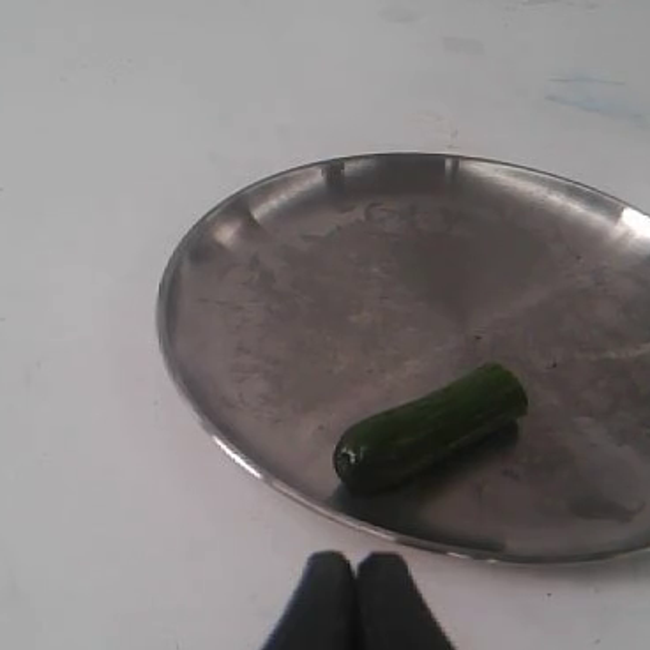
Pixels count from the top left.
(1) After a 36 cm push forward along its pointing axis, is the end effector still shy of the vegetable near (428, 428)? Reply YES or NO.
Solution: NO
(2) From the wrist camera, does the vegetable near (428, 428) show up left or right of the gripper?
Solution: right
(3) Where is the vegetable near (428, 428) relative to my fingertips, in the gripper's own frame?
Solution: right by 2.9 cm / down by 5.3 cm / forward by 18.7 cm
